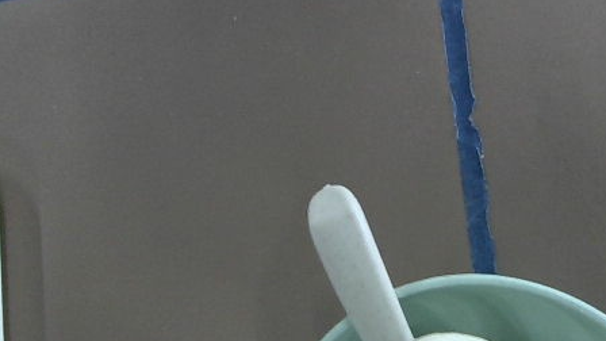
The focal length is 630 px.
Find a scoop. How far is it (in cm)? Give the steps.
Location: (341, 234)
Edges: (332, 285), (383, 264)
Span in pixels = sqrt((383 - 332)**2 + (285 - 264)**2) = 55 px
Real span ~ 1.9 cm
Depth = focal length * real span / span in pixels = 630 * 1.9 / 55 = 21.8 cm
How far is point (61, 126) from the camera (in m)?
0.305
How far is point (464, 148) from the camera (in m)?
0.256
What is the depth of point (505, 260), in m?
0.247
